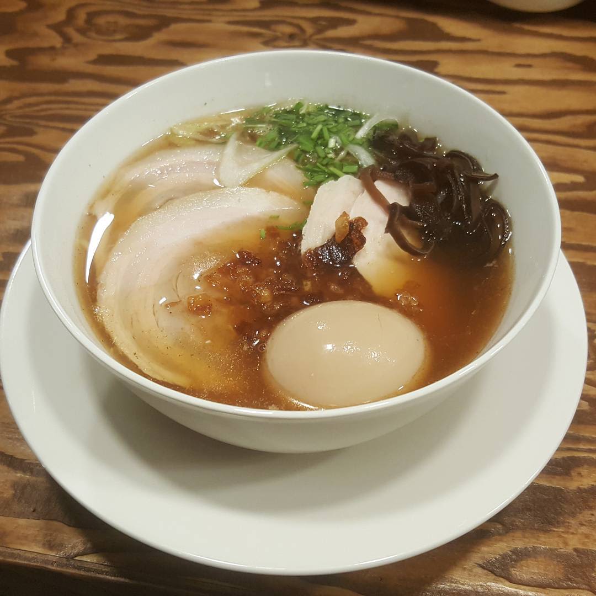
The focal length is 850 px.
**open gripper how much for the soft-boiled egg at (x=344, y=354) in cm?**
3.6cm

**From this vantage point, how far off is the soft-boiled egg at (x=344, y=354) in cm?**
Roughly 28.5cm.

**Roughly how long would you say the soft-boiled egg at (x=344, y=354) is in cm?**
It comes to about 5.5cm.

